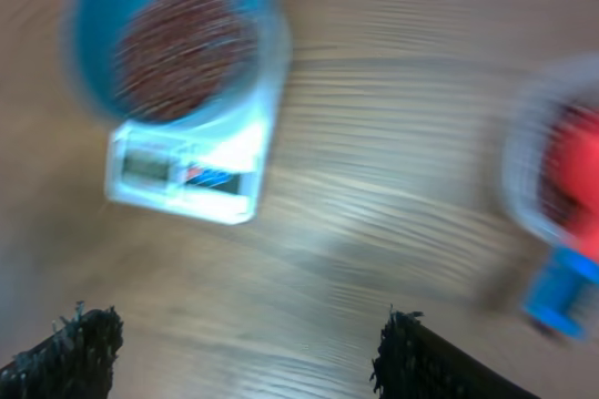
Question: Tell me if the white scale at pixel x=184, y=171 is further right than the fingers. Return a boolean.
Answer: false

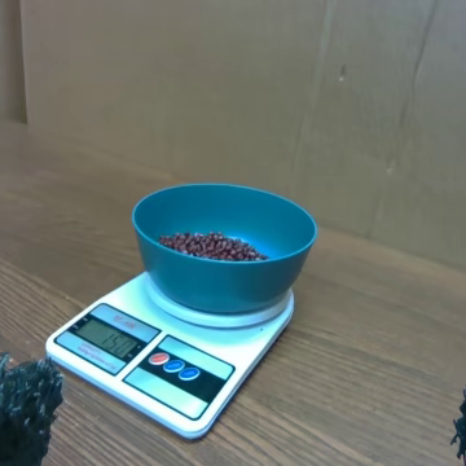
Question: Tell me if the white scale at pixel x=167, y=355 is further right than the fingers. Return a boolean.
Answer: false

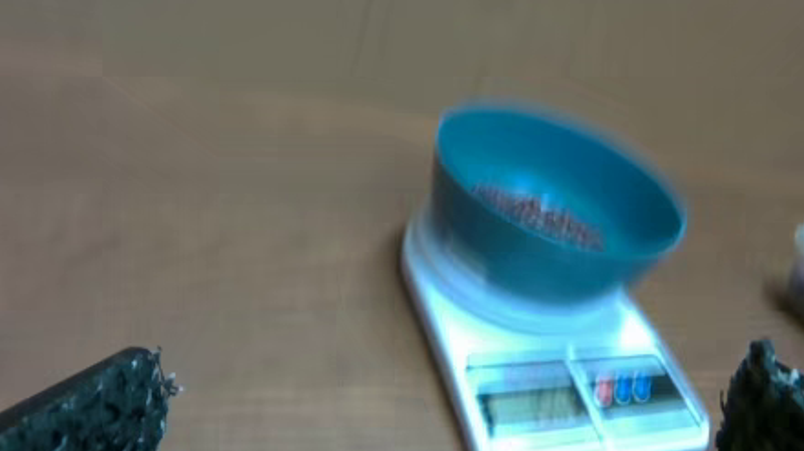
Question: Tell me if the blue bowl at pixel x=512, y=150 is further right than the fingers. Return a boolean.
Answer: true

